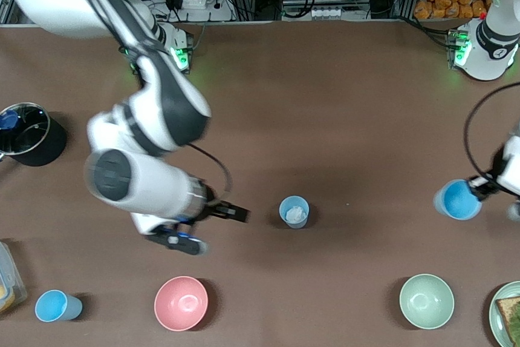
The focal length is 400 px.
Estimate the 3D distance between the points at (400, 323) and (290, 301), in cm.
28.6
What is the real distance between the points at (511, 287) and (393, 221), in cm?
34.0
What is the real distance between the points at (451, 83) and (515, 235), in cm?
51.2
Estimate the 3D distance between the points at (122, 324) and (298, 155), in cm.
65.5
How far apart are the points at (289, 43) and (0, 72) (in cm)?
95.2
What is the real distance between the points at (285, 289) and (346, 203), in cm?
29.0
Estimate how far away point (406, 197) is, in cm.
112.0
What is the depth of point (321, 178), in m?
1.154
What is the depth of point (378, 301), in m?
1.028
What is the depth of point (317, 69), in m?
1.277
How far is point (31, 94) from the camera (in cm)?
128.0
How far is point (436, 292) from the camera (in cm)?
101.9
